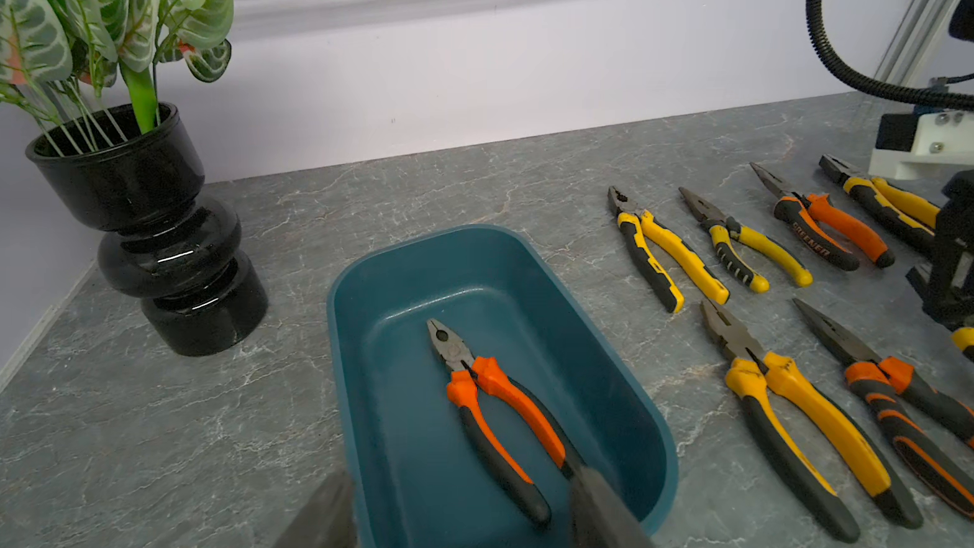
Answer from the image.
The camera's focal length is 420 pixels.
### Which way should the camera pan to push the black vase further from the centre of the view, left or right?
right

### If paper is unrolled rightward across the image from beyond both, which of the orange-handled pliers at [474, 373] or the black vase vanishes under it second?
the orange-handled pliers

### Turn this picture through a full turn: is the yellow-handled pliers at [640, 227] then on the right or left of it?
right

### To bring the yellow-handled pliers at [640, 227] toward the orange-handled pliers at [474, 373], should the gripper drag it rightward in the image?
no

### In a y-up frame laid over the photo, is the y component of the offset vector from the yellow-handled pliers at [640, 227] toward the orange-handled pliers at [474, 373] positive or negative?
negative

